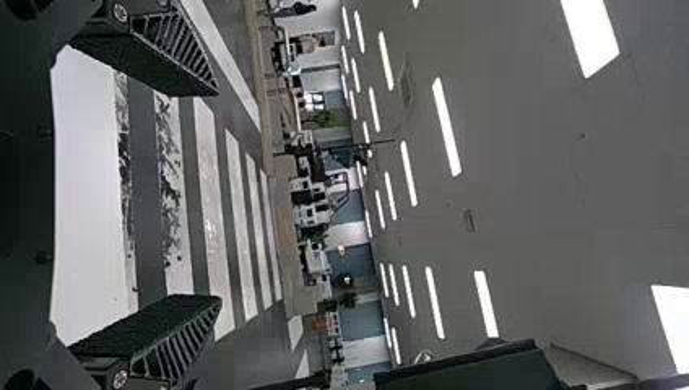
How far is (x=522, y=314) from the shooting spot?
127.79 inches

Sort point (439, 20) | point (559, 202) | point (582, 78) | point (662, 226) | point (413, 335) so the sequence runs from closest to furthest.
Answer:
point (662, 226), point (582, 78), point (559, 202), point (439, 20), point (413, 335)

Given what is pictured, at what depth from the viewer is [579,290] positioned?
7.921 ft

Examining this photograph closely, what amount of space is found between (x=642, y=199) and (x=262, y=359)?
13.206 ft

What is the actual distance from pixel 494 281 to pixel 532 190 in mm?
1348

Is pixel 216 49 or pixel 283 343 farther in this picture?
pixel 283 343

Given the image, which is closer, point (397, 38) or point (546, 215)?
point (546, 215)

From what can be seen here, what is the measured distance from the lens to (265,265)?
523.3 cm

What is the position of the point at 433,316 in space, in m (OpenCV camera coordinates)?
(1.544, 2.284, 6.552)

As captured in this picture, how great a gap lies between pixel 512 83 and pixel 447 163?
189.0 cm

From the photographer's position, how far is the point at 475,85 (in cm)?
351.7

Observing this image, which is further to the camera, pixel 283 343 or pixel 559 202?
pixel 283 343

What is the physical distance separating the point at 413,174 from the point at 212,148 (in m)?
3.936

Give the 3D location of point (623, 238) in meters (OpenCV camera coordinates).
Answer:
(1.542, 0.252, 1.974)

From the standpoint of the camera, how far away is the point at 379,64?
8000mm

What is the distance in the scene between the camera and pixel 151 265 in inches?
82.48

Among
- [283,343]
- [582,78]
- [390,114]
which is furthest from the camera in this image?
[390,114]

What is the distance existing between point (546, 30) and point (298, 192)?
763.2 cm

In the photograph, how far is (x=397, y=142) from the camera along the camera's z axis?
24.081 feet

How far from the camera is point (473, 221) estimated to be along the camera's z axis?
4087mm

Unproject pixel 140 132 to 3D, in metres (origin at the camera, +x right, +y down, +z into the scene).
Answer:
(-1.308, -0.382, 2.191)

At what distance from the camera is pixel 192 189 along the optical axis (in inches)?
114.60

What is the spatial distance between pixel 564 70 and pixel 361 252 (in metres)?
11.395
